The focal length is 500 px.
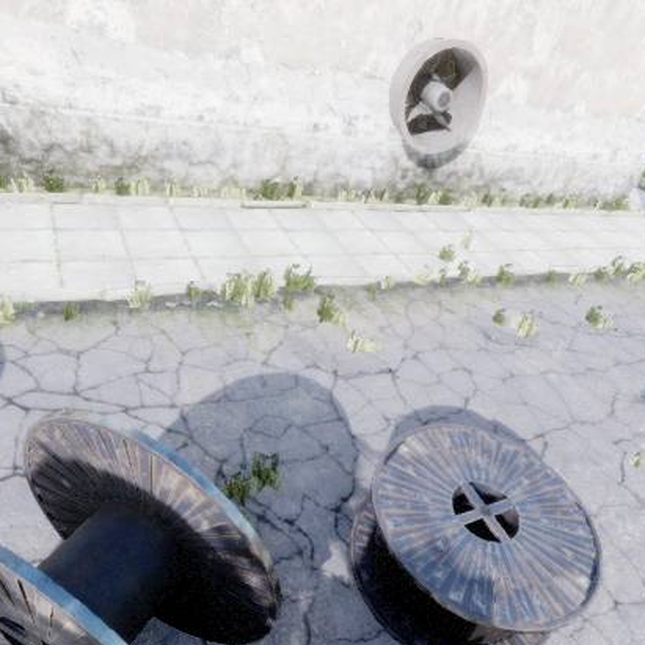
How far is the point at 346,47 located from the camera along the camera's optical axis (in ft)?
34.4

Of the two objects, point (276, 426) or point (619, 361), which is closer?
point (276, 426)

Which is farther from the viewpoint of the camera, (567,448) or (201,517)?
(567,448)

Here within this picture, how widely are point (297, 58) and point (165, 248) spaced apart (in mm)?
4601

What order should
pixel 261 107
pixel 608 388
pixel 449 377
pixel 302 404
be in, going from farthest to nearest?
pixel 261 107 → pixel 608 388 → pixel 449 377 → pixel 302 404

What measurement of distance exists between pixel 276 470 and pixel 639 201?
18.3 m

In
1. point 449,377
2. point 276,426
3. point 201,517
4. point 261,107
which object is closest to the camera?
point 201,517

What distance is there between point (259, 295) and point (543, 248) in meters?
7.84

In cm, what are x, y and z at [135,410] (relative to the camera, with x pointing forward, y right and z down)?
(564, -209, 102)

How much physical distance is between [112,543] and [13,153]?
862 centimetres

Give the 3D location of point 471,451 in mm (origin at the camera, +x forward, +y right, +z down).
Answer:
(4867, 1497, 1306)

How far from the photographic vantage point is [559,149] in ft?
47.0

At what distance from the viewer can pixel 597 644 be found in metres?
4.30

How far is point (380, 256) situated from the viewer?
1016 cm

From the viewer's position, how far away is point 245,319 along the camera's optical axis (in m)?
7.50

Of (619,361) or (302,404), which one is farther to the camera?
(619,361)

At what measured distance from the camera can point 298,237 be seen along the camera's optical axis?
1011cm

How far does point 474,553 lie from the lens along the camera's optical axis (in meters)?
3.89

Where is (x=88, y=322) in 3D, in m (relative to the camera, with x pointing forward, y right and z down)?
(6.76, -3.07, 0.04)

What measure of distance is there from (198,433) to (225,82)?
283 inches

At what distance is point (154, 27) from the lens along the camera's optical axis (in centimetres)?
906

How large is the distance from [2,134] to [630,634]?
11.3m

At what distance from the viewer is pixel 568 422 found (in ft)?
22.8
